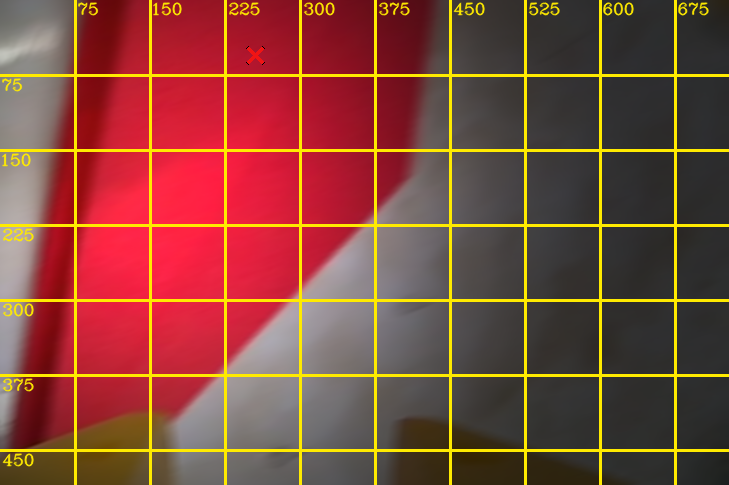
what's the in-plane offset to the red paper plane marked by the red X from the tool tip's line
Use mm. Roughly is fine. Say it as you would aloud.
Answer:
left seven millimetres; up thirty millimetres
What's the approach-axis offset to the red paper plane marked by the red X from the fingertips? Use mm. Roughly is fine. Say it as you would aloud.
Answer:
eighty-one millimetres
